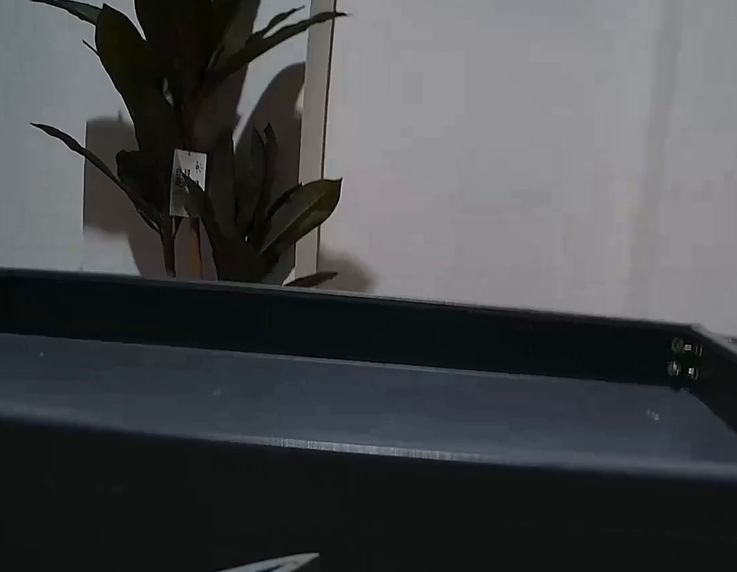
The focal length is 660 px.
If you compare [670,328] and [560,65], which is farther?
[560,65]

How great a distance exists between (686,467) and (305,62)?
1.438 meters

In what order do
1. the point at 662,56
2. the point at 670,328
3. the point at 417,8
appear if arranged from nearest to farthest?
the point at 670,328 → the point at 662,56 → the point at 417,8

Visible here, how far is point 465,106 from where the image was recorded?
1.635 m

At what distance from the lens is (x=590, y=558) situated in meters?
0.186

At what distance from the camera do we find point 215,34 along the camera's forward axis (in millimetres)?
1350

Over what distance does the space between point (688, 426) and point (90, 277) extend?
49.2cm

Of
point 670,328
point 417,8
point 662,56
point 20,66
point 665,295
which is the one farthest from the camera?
point 20,66

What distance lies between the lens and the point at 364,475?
0.645 ft

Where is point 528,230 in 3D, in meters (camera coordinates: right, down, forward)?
(0.386, -0.149, 1.630)

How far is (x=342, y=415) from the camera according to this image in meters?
0.416

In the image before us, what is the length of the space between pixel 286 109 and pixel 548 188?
63.0cm

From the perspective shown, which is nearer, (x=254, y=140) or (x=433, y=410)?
(x=433, y=410)

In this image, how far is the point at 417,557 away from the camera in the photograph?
7.71 inches

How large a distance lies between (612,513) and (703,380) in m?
0.333

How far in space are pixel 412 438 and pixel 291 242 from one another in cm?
115.0

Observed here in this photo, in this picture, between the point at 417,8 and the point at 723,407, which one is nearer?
the point at 723,407

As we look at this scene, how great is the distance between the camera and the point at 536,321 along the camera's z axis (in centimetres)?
51.6

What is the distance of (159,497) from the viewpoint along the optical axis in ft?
0.683

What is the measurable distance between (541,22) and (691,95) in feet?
1.386

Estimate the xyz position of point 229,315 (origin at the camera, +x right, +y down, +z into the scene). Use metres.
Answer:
(-0.114, 0.023, 0.567)

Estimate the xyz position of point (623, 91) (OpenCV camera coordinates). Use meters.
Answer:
(0.603, -0.495, 1.558)

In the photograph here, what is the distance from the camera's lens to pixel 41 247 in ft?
6.055
